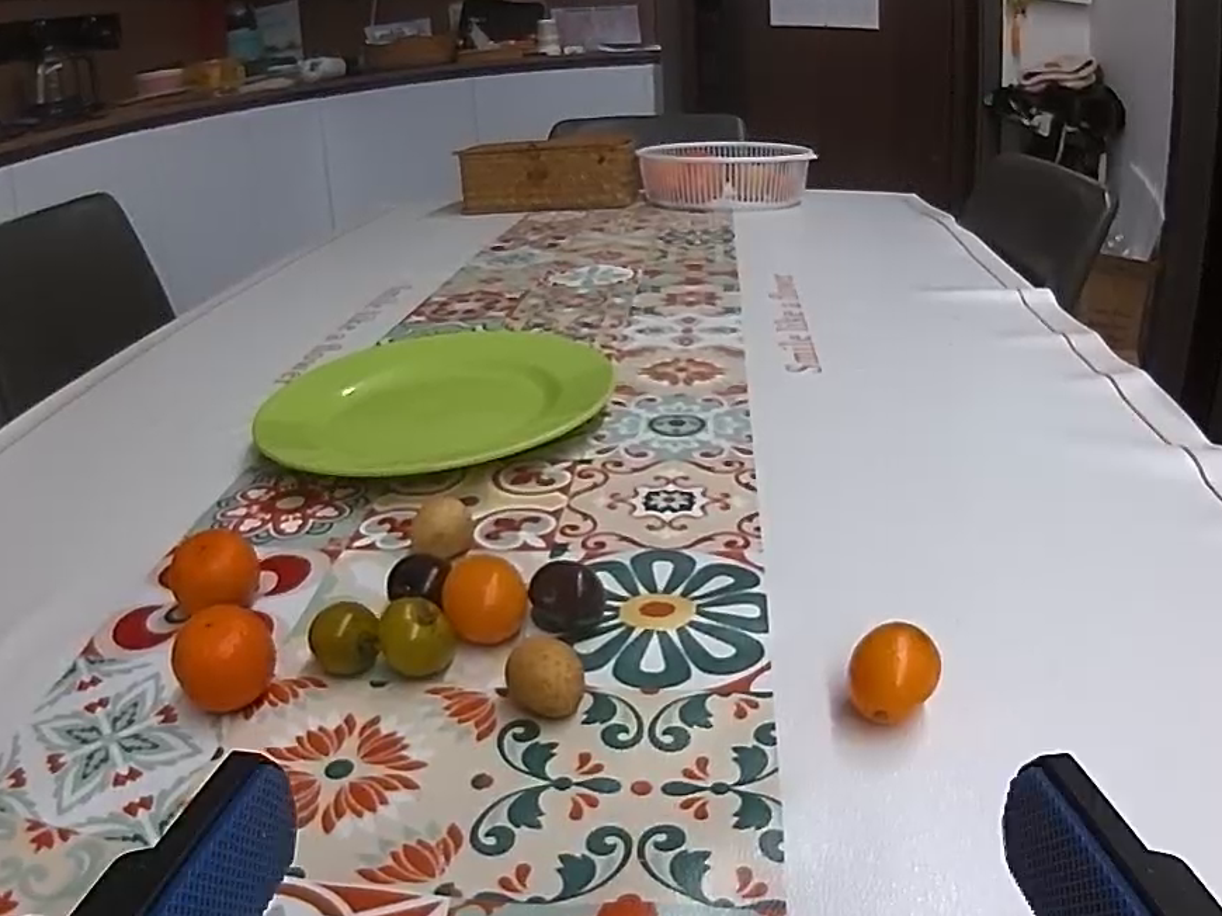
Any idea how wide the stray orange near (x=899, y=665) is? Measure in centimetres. 3.3cm
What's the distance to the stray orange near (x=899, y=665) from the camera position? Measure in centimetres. 26.7cm
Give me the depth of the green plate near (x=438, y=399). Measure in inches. 21.2in
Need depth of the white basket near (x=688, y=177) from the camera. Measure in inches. 45.5in
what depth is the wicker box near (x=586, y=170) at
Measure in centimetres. 118.2cm
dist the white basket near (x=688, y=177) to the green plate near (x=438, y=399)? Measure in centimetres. 75.4cm
